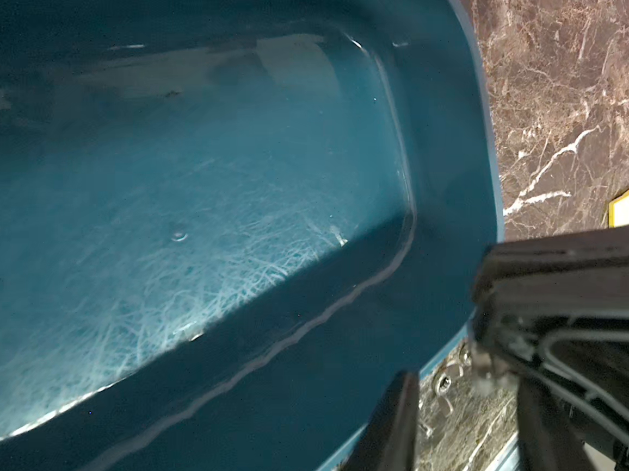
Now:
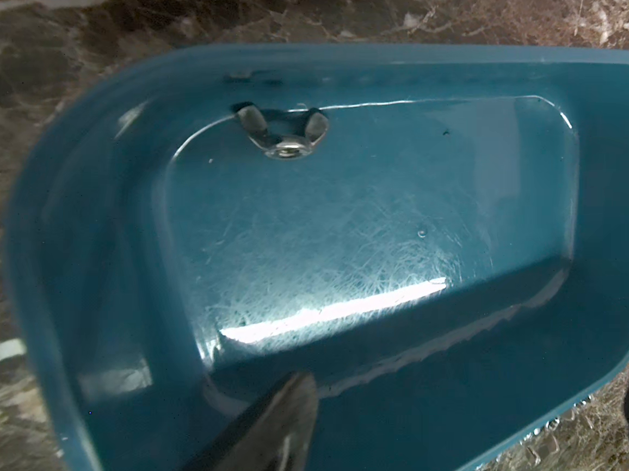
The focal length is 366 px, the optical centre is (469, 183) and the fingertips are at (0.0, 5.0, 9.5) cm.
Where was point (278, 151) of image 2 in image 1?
out of view
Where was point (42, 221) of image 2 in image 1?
out of view
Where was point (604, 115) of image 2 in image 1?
[400, 35]
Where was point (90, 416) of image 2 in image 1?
out of view
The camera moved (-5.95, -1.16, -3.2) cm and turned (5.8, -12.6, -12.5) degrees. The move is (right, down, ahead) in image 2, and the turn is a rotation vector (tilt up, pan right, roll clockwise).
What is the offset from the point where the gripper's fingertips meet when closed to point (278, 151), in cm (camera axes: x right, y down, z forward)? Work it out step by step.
In image 1: out of view, so can't triangulate
Estimated depth ~ 15.2 cm
Right of the camera = (x - centre x) * depth / focal length = (278 - 469) * 15.2 / 366 = -7.9 cm
Down from the camera = (y - centre y) * depth / focal length = (151 - 183) * 15.2 / 366 = -1.3 cm
From the fingertips = (right, down, depth) - fingertips = (-7.9, -1.3, 15.2) - (0.0, 5.0, 9.5) = (-7.9, -6.3, 5.7) cm
Between the fingers? no
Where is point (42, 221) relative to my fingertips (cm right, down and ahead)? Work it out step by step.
In image 1: out of view, so can't triangulate
Estimated depth ~ 8.1 cm
Right of the camera = (x - centre x) * depth / focal length = (42 - 469) * 8.1 / 366 = -9.4 cm
Down from the camera = (y - centre y) * depth / focal length = (221 - 183) * 8.1 / 366 = 0.8 cm
From the fingertips = (right, down, depth) - fingertips = (-9.4, 0.8, 8.1) - (0.0, 5.0, 9.5) = (-9.4, -4.2, -1.4) cm
Between the fingers? no
